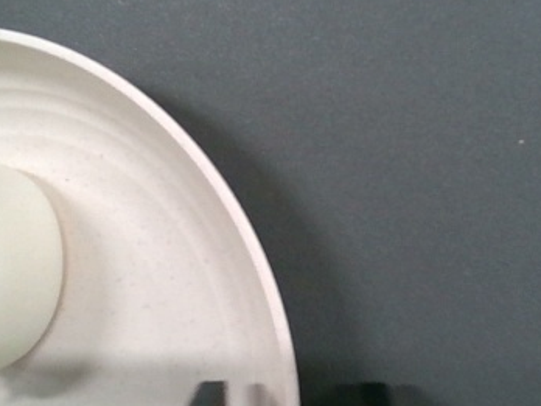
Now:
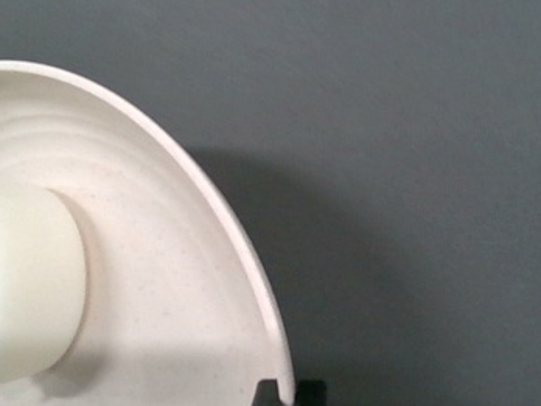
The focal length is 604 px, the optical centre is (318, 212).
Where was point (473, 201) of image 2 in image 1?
[409, 162]
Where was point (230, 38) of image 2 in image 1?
out of view
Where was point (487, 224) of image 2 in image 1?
[427, 192]
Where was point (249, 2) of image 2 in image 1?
out of view
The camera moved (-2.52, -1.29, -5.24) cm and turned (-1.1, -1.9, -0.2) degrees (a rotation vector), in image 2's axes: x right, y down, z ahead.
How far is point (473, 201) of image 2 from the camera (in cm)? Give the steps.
Same point in image 1: (409, 162)
Lens distortion: small
With the camera's turn undone = (409, 162) rotated by (1.1, 1.9, 0.2) degrees = (430, 150)
Disparity in y = 150 − 201 = -51 px
Pixels from centre = 150 − 212 = -62 px
Depth = (focal length × move down − pixels from centre × move ahead) / disparity = (604 × (-1.29) − (-62) × (-5.24)) / (-51) = (-779.16 − 324.88) / (-51) = -1104.04 / (-51) = 21.6 cm
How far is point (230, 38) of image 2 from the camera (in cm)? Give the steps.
Same point in image 1: out of view, so can't triangulate
Depth by eye ≈ 23.3 cm
